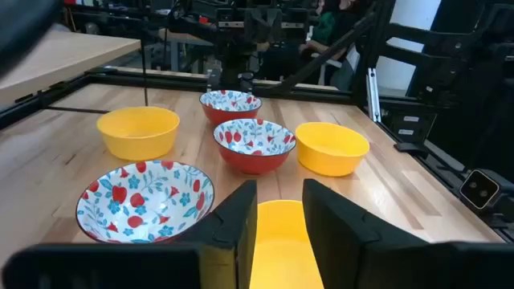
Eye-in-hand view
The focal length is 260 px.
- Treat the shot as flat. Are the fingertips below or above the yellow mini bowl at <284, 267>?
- Above.
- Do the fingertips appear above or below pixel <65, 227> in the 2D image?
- Above.
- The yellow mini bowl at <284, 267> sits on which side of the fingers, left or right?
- Right.
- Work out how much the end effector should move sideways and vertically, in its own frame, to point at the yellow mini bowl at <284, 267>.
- 0.015 meters to the right; 0.141 meters down.
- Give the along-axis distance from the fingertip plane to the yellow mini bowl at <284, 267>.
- Approximately 0.101 meters.
